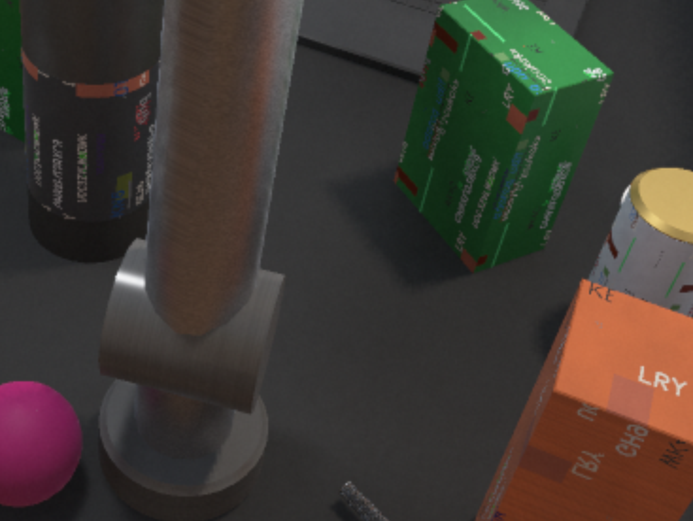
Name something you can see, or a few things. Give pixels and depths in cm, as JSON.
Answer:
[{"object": "bottle", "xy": [91, 38], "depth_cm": 61.3}, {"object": "box", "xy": [593, 474], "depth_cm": 50.3}]

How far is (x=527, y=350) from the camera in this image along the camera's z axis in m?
0.762

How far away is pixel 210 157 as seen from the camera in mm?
467

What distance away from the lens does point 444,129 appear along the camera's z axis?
0.777 m

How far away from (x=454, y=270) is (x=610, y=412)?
33.3 centimetres

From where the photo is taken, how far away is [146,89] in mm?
665

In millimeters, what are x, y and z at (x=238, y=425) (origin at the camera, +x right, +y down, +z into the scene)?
(-61, 93, 639)

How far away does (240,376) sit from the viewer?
54.6 cm

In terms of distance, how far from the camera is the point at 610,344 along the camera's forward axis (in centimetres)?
49.9

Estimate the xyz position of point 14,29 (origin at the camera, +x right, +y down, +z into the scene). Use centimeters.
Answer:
(-23.0, -16.0, 74.5)

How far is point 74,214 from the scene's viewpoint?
28.12 inches

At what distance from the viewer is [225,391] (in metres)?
0.553
